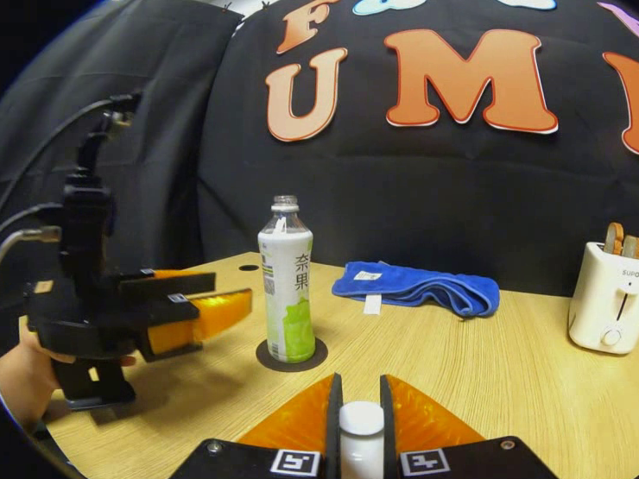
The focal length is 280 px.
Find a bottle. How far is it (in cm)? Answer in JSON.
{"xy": [286, 293], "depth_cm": 28.0}
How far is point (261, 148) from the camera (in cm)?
69.2
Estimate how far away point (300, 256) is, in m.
0.276
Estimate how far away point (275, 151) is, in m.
0.671
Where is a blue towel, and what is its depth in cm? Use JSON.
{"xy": [420, 285], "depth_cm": 47.6}
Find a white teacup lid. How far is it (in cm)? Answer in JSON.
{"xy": [362, 418], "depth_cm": 10.2}
